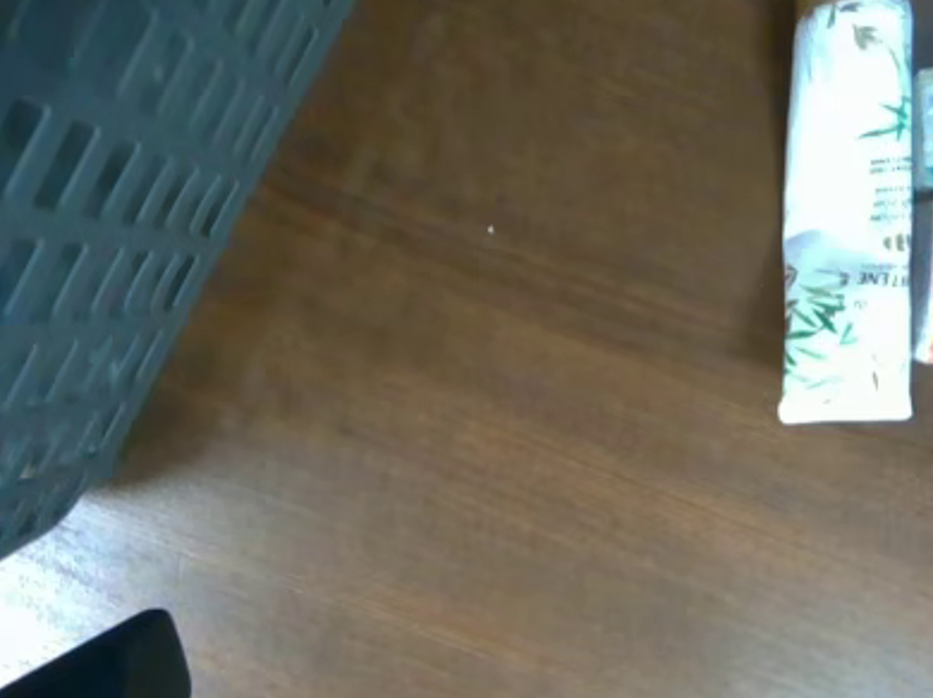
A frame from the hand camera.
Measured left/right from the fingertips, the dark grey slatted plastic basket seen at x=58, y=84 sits 0.133 m to the left.
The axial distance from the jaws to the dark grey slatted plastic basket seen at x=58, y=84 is 0.140 m.
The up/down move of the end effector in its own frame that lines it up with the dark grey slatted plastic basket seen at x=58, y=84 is 0.052 m up.
